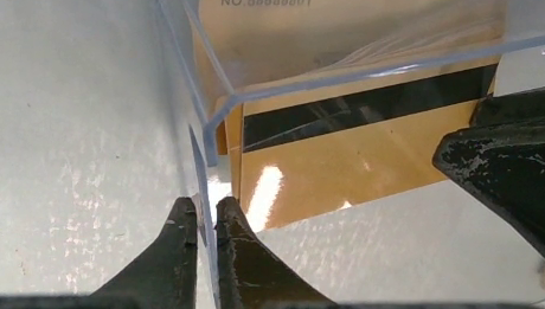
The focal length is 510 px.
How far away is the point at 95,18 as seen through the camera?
124 mm

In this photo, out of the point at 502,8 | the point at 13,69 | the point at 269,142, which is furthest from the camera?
the point at 502,8

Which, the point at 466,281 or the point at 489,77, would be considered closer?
the point at 489,77

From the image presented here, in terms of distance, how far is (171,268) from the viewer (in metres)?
0.091

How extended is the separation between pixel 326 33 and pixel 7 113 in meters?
0.091

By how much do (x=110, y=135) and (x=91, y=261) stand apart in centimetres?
5.5

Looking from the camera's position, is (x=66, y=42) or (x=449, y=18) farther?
(x=449, y=18)

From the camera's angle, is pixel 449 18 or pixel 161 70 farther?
pixel 449 18

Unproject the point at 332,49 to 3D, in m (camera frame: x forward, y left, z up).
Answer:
(0.148, -0.017, 0.030)

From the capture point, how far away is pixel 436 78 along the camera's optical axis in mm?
157

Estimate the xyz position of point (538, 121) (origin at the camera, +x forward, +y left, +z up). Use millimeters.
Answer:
(142, -69, 9)

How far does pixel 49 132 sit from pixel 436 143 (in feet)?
0.396

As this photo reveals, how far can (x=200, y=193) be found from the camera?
0.169 meters

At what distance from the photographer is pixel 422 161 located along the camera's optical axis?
175 millimetres

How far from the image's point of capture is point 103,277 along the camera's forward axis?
18.2 cm

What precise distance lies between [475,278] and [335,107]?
16.9cm

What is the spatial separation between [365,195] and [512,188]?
0.149 feet

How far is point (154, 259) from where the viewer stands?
9.5 cm

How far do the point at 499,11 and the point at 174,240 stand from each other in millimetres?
127

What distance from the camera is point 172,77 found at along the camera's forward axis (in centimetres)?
14.2

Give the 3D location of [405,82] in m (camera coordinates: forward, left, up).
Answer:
(0.154, -0.038, 0.021)

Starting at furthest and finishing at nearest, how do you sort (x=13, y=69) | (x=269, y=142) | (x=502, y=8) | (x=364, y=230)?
(x=364, y=230) → (x=502, y=8) → (x=269, y=142) → (x=13, y=69)

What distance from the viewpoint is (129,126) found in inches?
5.79
